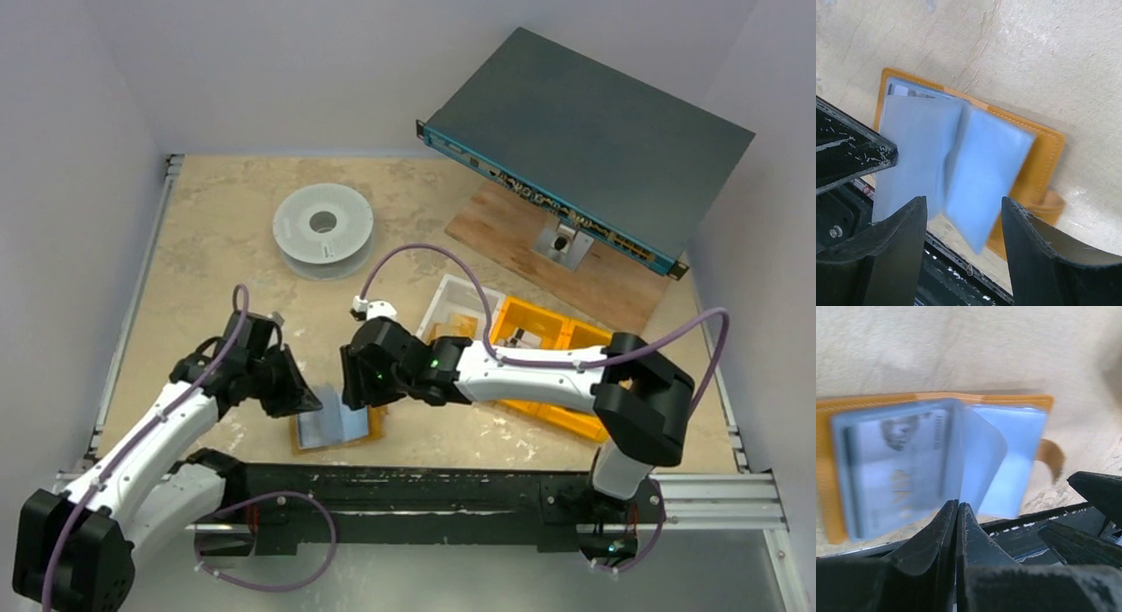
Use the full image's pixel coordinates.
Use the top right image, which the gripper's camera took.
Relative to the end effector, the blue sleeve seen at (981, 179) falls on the right.
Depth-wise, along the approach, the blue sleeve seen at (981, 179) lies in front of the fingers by 0.04 m.
